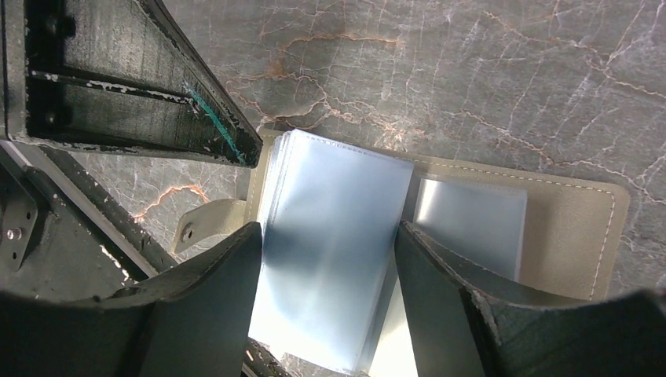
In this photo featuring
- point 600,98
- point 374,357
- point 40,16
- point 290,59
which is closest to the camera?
point 40,16

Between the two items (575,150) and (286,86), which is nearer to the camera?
(575,150)

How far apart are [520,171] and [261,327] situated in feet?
0.423

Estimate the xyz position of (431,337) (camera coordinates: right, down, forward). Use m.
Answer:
(0.029, 0.042, 0.096)

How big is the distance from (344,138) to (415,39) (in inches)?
2.17

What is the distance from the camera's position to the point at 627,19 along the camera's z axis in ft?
0.397

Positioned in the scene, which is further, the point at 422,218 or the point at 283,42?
the point at 283,42

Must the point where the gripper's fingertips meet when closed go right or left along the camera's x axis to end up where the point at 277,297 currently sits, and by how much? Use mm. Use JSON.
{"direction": "left", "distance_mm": 22}

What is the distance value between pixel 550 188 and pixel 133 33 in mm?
163

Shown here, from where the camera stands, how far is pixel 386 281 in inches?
5.78

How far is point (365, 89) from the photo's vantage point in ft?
0.535

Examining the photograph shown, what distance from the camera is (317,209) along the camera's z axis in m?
0.145

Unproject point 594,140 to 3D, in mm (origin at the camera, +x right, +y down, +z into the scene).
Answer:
(98, -18, 125)

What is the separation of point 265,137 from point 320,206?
65mm

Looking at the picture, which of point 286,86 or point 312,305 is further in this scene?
point 286,86

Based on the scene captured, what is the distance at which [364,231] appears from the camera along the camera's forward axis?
14.4 cm

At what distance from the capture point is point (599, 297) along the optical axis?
0.124 m

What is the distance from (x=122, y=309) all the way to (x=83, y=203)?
27.7 cm

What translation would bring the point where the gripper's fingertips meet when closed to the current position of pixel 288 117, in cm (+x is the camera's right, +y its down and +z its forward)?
(-2.2, -5.6, 3.2)

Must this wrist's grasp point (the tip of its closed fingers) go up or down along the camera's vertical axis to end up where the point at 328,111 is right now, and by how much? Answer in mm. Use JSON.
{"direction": "up", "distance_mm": 57}

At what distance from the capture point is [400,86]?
156 millimetres

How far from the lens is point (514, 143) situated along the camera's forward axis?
13.6 centimetres

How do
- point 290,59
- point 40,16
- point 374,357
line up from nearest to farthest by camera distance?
point 40,16 < point 374,357 < point 290,59

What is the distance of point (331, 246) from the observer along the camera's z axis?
14.5 cm

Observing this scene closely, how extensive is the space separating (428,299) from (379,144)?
0.267ft

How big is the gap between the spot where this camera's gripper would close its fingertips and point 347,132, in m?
0.049

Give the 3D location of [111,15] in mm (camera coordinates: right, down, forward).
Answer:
(-73, -58, 112)
